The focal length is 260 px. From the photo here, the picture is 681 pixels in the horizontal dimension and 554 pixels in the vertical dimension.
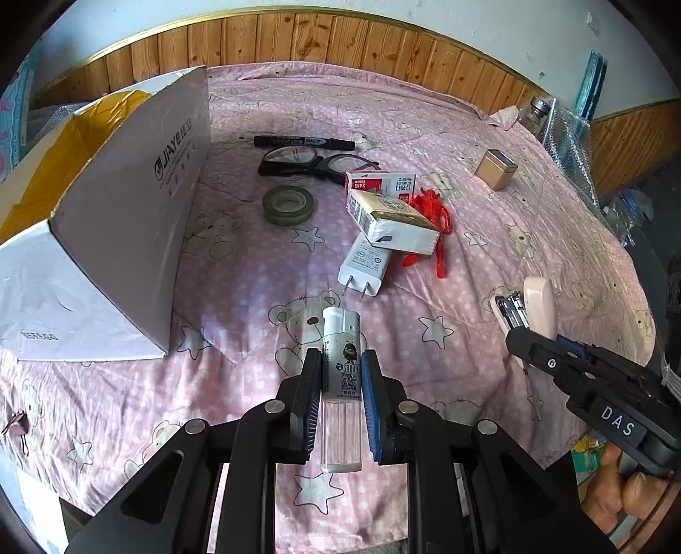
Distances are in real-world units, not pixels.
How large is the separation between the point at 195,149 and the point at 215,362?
21.4 cm

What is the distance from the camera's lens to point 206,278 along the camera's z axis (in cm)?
17.8

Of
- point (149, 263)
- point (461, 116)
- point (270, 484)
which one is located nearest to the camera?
point (270, 484)

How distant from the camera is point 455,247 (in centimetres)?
23.2

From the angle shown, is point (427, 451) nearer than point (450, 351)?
Yes

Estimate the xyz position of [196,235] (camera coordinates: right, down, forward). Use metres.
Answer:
(-0.125, -0.046, 0.199)

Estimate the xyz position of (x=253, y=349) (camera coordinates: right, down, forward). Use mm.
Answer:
(-54, 38, 155)

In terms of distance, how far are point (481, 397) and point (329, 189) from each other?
0.233 meters

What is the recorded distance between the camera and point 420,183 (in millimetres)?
294

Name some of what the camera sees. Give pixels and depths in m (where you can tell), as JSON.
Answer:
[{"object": "white plug charger", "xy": [366, 266], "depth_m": 0.182}, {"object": "gold square tin", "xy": [496, 169], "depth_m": 0.313}, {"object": "black marker pen", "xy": [304, 142], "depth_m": 0.298}, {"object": "small binder clip", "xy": [16, 428]}]

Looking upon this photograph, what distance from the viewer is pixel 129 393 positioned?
12.1 centimetres

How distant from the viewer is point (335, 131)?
1.115ft

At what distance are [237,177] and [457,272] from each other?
24.4 centimetres

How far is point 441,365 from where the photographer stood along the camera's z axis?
16.6cm

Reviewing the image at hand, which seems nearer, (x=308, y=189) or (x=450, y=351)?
(x=450, y=351)

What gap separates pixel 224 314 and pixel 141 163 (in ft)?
0.379

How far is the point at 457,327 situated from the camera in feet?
0.613

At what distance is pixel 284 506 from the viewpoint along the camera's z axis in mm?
103
